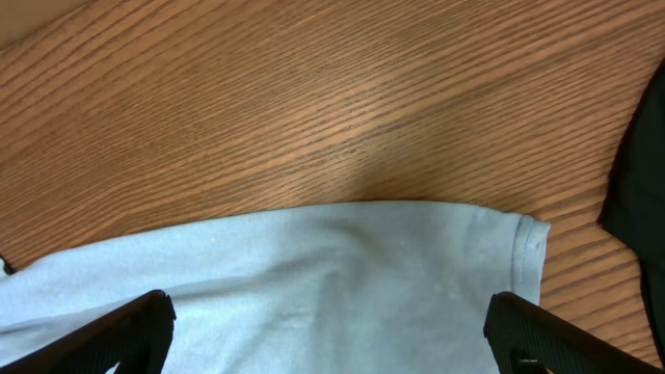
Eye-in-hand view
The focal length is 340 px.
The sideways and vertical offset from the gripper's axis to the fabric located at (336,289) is 0.4 cm right and 8.6 cm down.
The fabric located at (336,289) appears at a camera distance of 22.6 cm.
